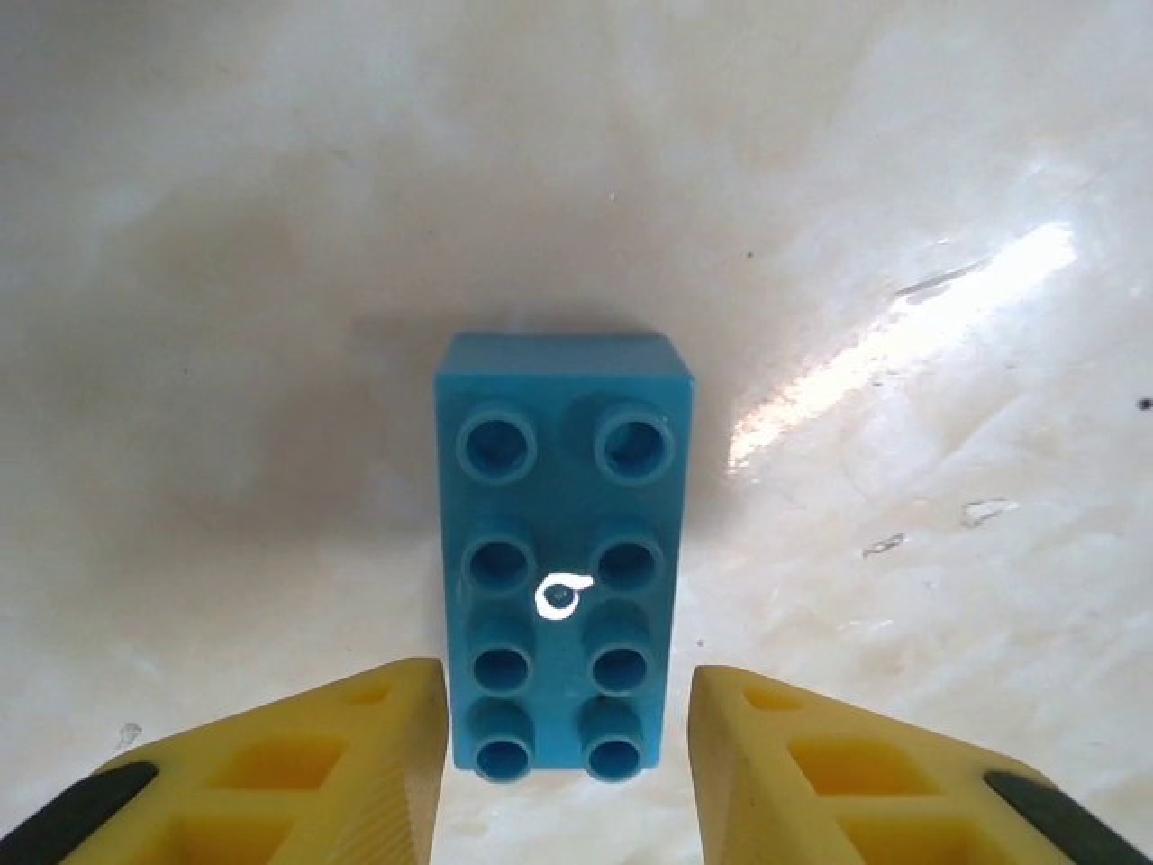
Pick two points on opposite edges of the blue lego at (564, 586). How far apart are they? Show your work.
Physical span ≈ 6.4 cm
Edges: (564, 336), (564, 768)
Apparent span = 768 - 336 = 432 px
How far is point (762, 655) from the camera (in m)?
0.124
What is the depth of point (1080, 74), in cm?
9.1
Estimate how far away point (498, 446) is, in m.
0.086
